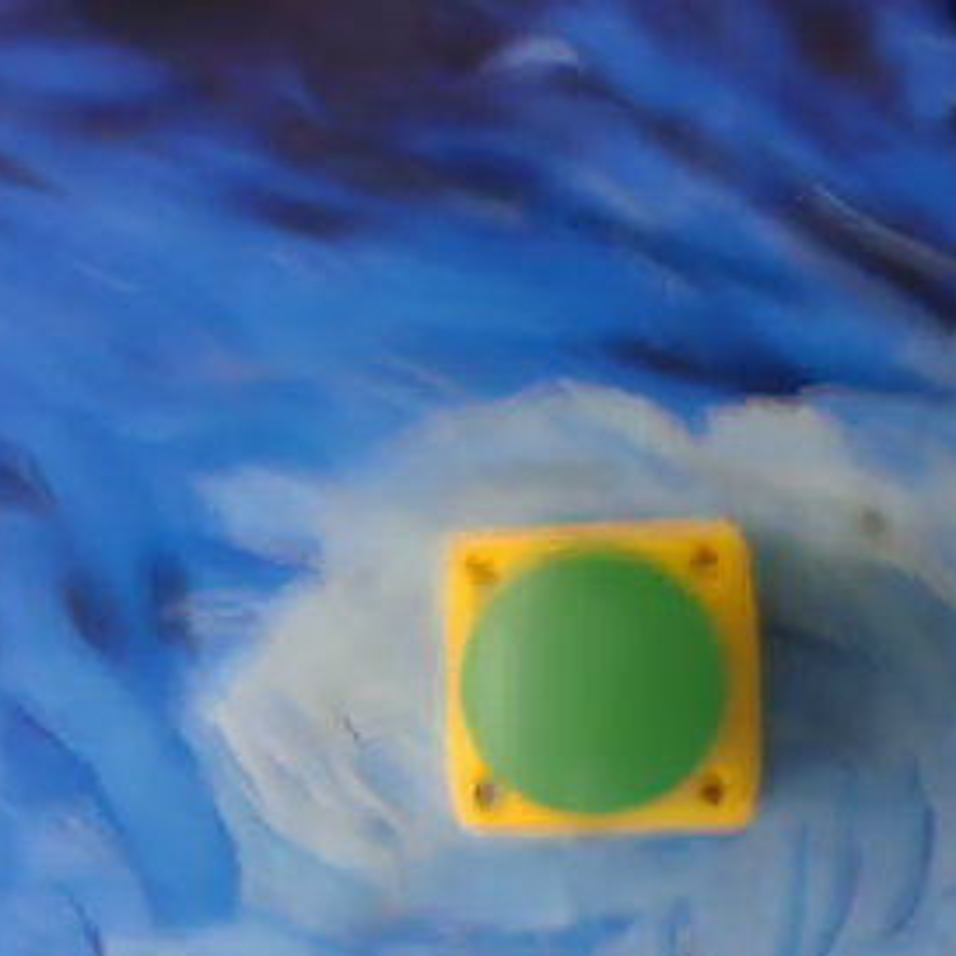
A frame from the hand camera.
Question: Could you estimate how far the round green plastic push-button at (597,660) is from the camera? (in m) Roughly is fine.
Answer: 0.34m

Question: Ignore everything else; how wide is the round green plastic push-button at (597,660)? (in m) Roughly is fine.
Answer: 0.06m

